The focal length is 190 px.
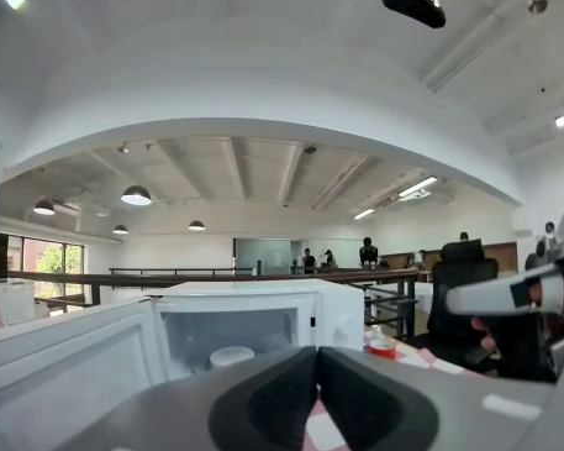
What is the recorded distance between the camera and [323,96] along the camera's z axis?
1530mm

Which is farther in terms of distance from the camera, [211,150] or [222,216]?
[222,216]

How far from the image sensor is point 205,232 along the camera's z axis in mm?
5487

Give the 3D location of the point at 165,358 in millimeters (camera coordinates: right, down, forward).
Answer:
(-249, 259, 300)

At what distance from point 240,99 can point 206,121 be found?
12.58 inches

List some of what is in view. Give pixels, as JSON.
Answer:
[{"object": "bowl", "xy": [231, 358]}]

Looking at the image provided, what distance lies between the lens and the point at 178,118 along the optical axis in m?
1.332

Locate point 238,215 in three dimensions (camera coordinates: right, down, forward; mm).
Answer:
(-1313, -311, 5730)

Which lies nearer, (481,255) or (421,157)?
(481,255)

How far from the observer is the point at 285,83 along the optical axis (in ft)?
4.964

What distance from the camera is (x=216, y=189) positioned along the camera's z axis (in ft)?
18.975

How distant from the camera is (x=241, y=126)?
1.465 m

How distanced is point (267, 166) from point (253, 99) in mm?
3509

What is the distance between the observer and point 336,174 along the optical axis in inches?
196.81

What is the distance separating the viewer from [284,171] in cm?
515.1

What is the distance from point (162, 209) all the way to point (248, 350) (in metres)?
6.262

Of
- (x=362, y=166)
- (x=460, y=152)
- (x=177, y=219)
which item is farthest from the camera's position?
(x=177, y=219)

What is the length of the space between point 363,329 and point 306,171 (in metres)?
4.936
